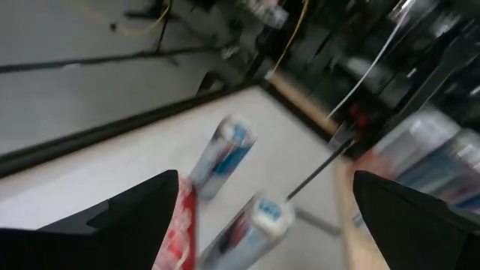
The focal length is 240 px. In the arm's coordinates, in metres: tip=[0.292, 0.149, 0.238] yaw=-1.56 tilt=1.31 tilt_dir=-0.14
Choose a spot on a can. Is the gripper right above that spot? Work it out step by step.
Can: at (256, 231)
Going straight down, the gripper lands: below the picture
Gap right in the picture ~ 0.066 m
Gap up in the picture ~ 0.055 m
Picture right, in the arm's axes = (cos(yaw), sin(yaw)) = (cos(-1.56), sin(-1.56)) = (0.011, -1.000)
Picture up, in the arm's axes = (-sin(yaw), cos(yaw)) = (1.000, 0.011)
Move = gap right * picture right + gap up * picture up = 0.066 * (0.011, -1.000) + 0.055 * (1.000, 0.011) = (0.056, -0.065) m
Goal = tip + move = (0.292, 0.149) + (0.056, -0.065) = (0.348, 0.084) m
Distance to move = sqrt(0.056**2 + (-0.065)**2) = 0.086 m
Lined up (within 0.02 m)? 0.086 >= 0.02, so no
